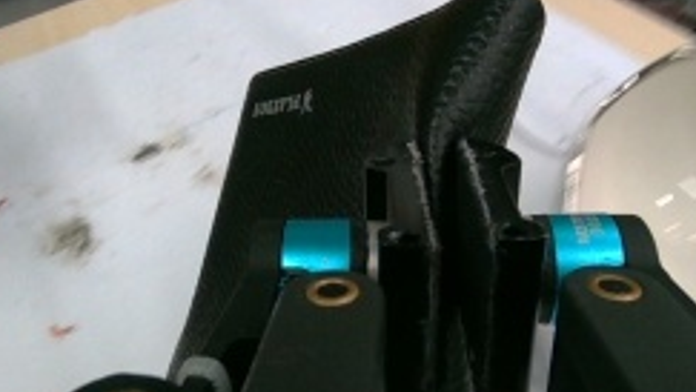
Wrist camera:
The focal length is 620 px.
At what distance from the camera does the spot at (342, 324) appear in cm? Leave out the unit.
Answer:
6.8
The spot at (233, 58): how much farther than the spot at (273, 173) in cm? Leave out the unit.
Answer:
25.9
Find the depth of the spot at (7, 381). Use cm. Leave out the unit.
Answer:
26.8
